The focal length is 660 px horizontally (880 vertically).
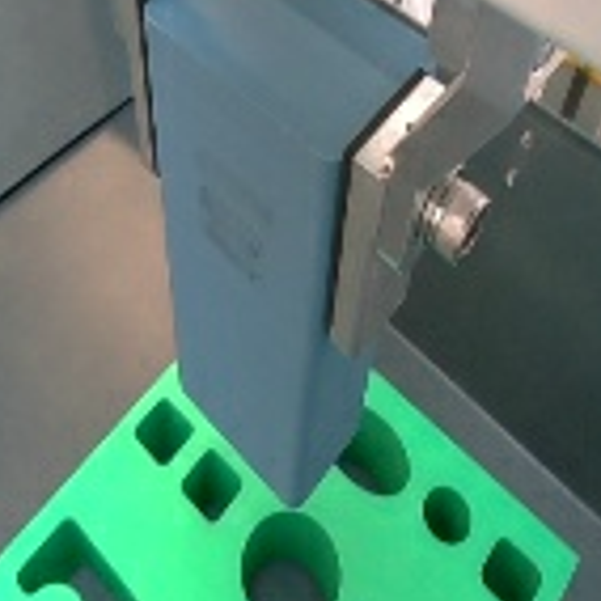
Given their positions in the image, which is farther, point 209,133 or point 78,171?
point 78,171

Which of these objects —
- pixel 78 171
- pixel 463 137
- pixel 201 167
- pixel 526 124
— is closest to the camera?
pixel 463 137

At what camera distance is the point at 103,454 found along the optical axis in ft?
1.188

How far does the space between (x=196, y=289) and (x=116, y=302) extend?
1.094ft

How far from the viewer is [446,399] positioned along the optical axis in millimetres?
463

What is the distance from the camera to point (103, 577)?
14.27 inches

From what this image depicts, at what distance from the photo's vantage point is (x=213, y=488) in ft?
1.299

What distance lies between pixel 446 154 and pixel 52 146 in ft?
1.635

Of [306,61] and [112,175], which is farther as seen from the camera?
[112,175]

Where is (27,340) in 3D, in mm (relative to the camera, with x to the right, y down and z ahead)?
(-196, 21, 455)

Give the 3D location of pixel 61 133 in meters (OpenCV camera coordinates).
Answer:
(-0.204, -0.107, 0.550)

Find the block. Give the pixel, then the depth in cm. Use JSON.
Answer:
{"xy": [251, 281], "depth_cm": 14.4}

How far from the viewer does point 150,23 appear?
127 mm

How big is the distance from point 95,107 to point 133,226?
108mm

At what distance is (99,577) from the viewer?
36.8cm

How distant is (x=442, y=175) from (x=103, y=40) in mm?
527

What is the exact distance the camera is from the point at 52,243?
19.76 inches

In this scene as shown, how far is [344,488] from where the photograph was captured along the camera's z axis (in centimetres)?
36.6
